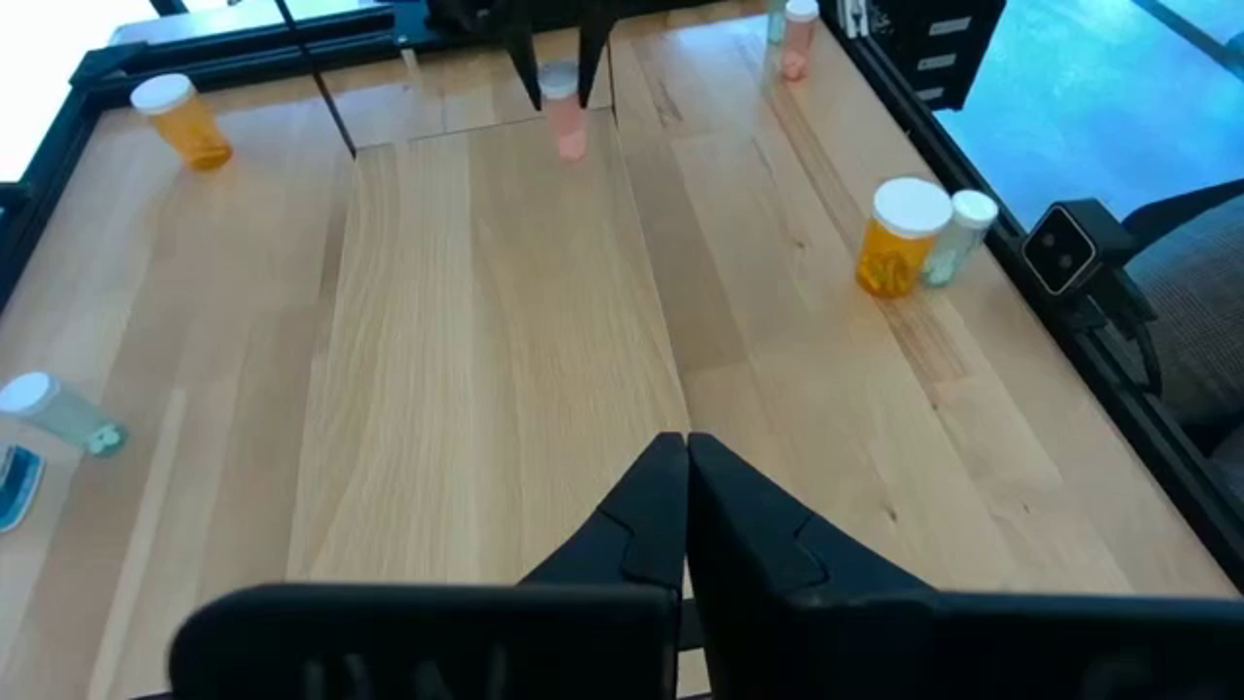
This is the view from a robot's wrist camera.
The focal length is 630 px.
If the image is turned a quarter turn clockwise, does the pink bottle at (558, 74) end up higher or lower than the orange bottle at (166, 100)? lower
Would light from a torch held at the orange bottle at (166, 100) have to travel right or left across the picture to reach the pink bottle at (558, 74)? right
